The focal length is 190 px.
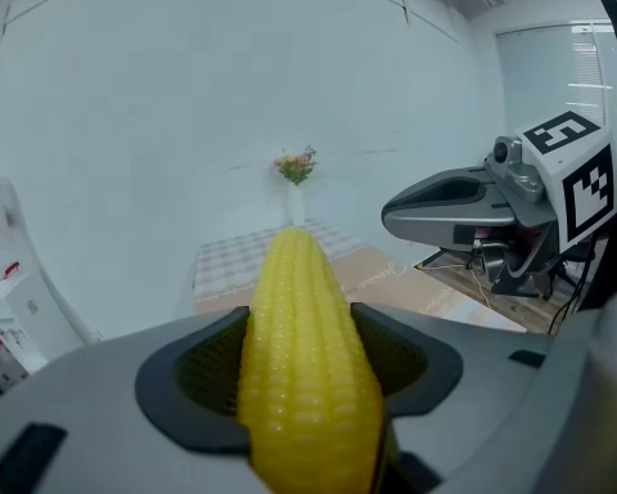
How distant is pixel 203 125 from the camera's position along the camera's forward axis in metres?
0.621

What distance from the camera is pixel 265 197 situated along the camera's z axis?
33.14 inches

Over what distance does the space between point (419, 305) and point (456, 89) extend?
7.005 ft

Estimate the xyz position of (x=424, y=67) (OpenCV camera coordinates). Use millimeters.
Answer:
(942, -1335, 1000)

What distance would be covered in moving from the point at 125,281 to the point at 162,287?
18.4 centimetres

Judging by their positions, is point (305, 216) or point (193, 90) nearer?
point (193, 90)

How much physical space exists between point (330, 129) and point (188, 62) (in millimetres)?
727

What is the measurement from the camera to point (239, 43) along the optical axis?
0.531 metres

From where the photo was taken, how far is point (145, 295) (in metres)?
0.754

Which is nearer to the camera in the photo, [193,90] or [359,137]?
[193,90]

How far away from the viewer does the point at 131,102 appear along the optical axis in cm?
45.3

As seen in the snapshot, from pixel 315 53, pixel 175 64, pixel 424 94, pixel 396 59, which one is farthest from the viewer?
pixel 424 94

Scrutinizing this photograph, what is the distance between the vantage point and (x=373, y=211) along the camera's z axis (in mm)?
1150

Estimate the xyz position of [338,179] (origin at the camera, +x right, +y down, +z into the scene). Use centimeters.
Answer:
(16.3, -35.2, 97.4)

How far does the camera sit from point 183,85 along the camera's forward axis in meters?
0.519

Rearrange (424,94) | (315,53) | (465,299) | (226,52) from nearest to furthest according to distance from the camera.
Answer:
(465,299), (226,52), (315,53), (424,94)

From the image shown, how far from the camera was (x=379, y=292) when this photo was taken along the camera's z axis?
0.502 meters

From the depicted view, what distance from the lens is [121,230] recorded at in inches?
24.28

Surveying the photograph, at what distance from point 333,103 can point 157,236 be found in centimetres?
105.0

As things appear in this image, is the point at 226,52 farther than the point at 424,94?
No

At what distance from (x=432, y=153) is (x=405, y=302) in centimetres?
139.1

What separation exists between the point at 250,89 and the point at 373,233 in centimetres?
104.7

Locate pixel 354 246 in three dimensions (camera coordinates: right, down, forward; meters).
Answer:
(0.178, -0.001, 0.752)
